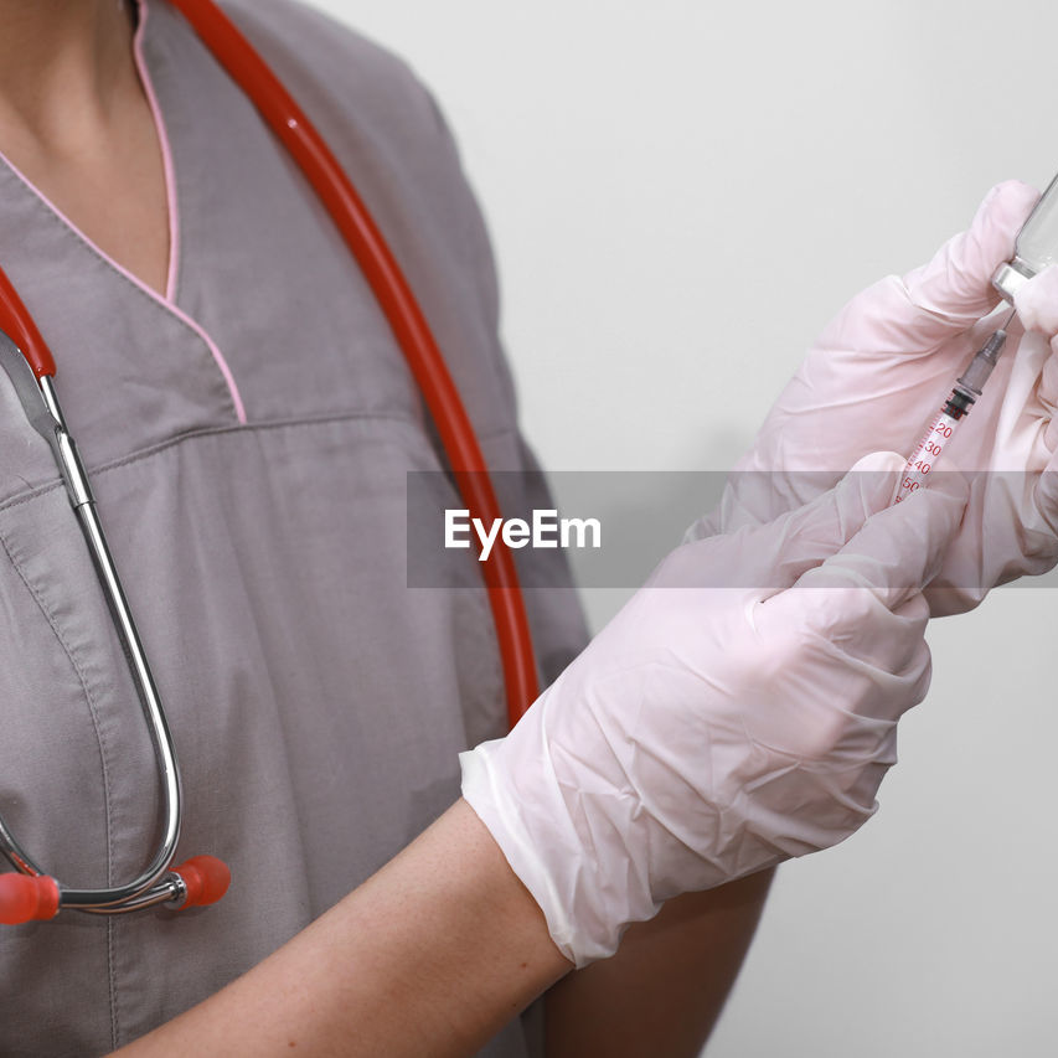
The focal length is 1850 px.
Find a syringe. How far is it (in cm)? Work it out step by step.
Position in the image: (951, 413)
Opposite edges: (896, 502), (1013, 311)
Size in the image = √((1013 - 896)² + (502 - 311)²) = 224 px
Physical size ≈ 6.4 cm
Depth = focal length × physical size / size in the image = 1850 × 6.4 / 224 = 52.9 cm
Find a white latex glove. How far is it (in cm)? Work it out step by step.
Position in the image: (720, 711)
Opposite edges: (530, 887), (958, 496)
Size in the image = √((958 - 530)² + (887 - 496)²) = 580 px
Physical size ≈ 15.5 cm
Depth = focal length × physical size / size in the image = 1850 × 15.5 / 580 = 49.4 cm
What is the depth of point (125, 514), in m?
0.533
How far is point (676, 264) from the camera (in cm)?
69.8
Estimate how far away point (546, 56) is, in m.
0.697
